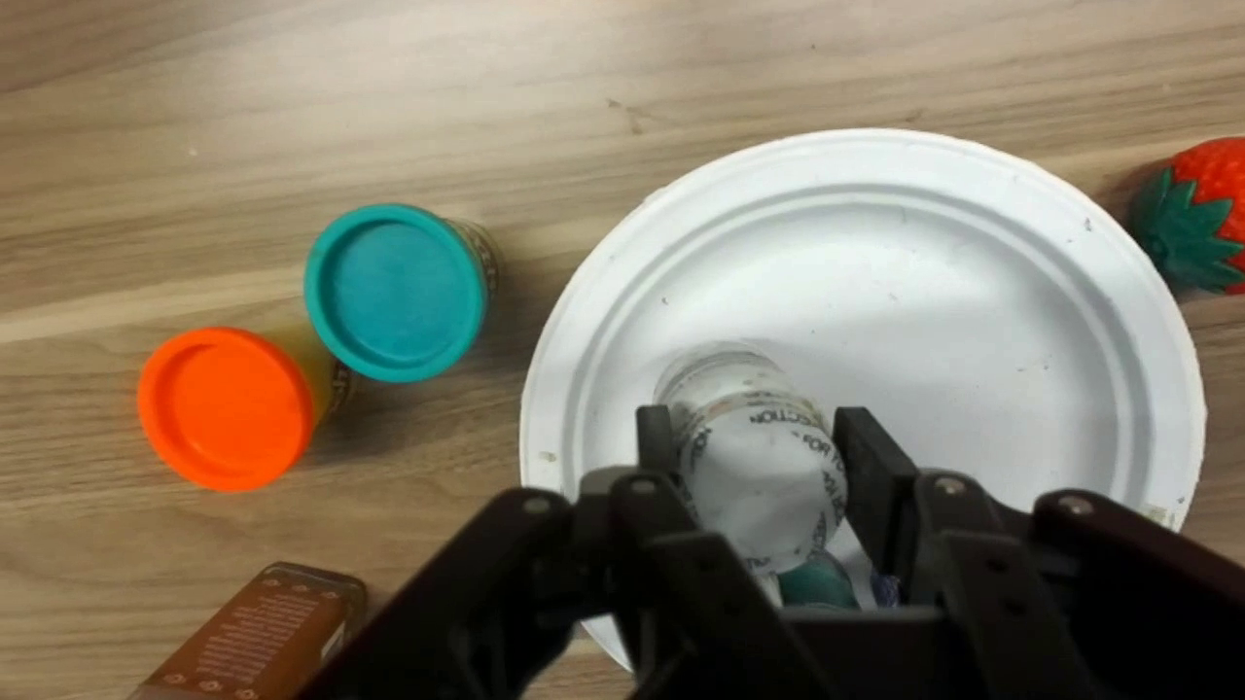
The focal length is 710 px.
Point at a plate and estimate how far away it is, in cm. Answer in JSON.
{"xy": [973, 331], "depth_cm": 23.9}
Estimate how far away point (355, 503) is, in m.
0.279
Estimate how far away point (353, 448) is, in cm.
27.3
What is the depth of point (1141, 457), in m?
0.228
